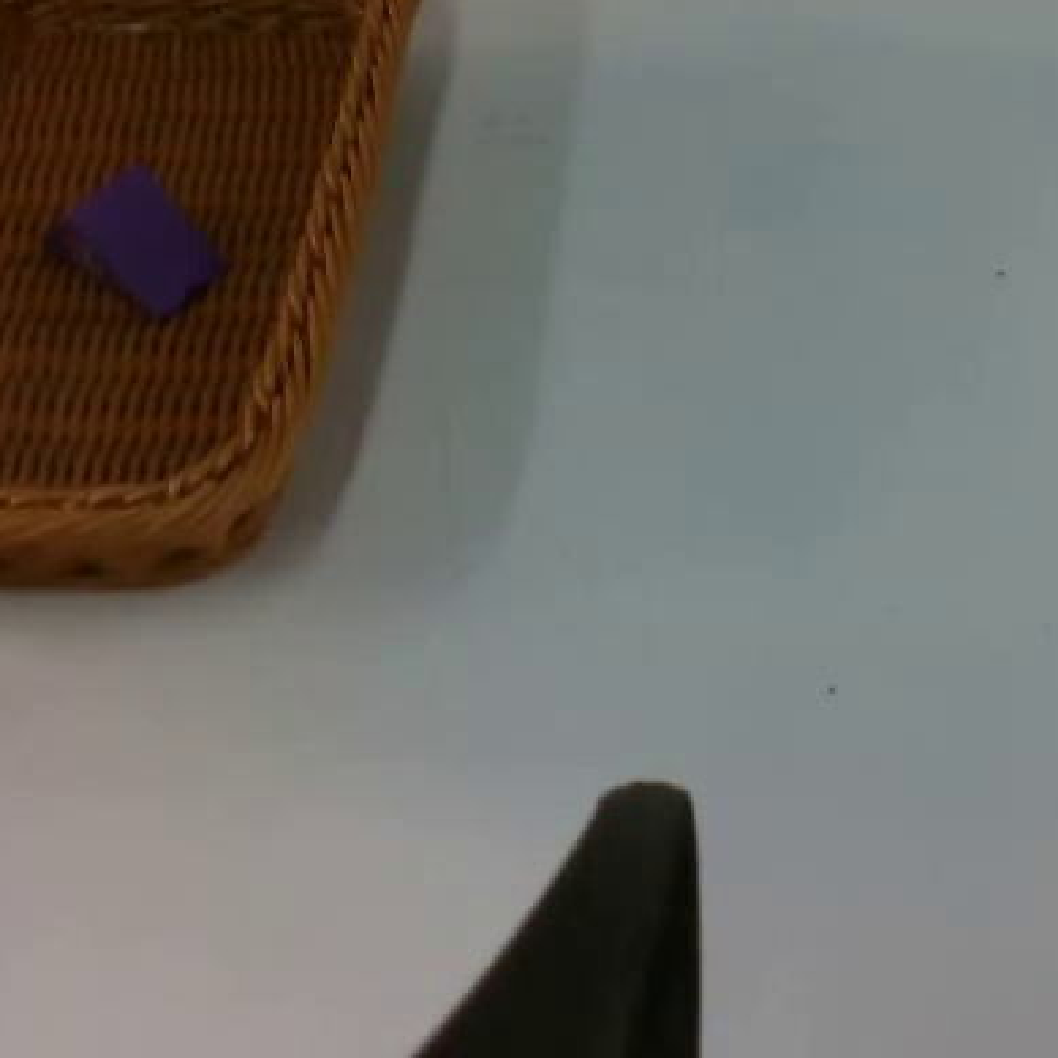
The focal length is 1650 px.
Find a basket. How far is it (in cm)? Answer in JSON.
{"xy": [352, 213], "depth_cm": 49.9}
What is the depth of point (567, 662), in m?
0.45
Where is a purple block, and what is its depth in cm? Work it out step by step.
Position in the image: (137, 243)
Endpoints: (99, 284), (184, 208)
Size in pixels = √((184 − 99)² + (284 − 208)²) = 114 px
Real size ≈ 3.5 cm
Distance = focal length × real size ÷ size in pixels = 1650 × 3.5 ÷ 114 = 50.7 cm
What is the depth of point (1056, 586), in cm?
46.4
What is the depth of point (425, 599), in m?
0.46
